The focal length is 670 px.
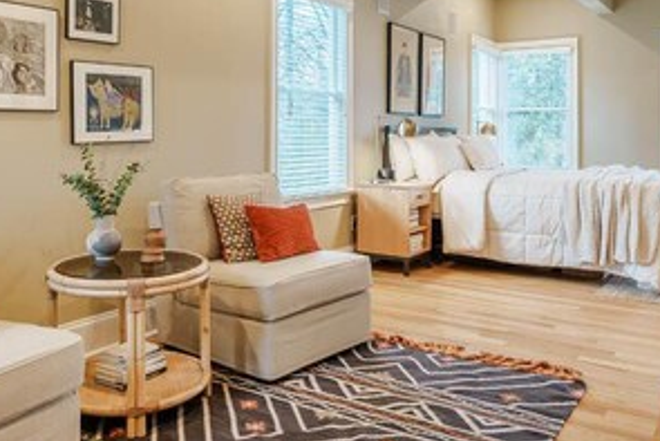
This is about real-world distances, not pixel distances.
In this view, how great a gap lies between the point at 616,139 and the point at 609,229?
11.0 ft

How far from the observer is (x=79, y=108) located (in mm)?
3282

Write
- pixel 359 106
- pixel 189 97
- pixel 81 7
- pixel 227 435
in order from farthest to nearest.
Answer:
pixel 359 106
pixel 189 97
pixel 81 7
pixel 227 435

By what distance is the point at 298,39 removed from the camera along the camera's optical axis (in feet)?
15.8

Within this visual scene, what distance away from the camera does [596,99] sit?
8.11 meters

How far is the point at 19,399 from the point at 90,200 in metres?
1.09

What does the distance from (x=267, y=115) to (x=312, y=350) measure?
1.83m

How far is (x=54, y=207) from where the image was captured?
327cm

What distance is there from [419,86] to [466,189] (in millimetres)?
1287

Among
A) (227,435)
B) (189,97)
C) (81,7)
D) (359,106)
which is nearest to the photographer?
(227,435)

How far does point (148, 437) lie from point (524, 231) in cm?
367

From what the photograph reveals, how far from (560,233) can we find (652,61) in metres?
3.67

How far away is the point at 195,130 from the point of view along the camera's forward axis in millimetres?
4009

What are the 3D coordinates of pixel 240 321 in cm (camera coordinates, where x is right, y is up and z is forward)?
(-42, -45, 320)

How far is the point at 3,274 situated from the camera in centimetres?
307

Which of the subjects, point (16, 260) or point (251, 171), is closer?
point (16, 260)

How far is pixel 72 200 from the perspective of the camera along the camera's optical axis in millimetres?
3339

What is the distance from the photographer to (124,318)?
10.3 ft

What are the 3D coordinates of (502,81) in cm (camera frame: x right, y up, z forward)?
(220, 181, 865)

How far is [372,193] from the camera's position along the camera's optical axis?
215 inches

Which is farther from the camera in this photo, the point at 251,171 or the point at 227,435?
the point at 251,171

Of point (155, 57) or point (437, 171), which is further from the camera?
point (437, 171)

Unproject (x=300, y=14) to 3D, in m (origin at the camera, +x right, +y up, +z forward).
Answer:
(-0.22, 1.53, 4.84)
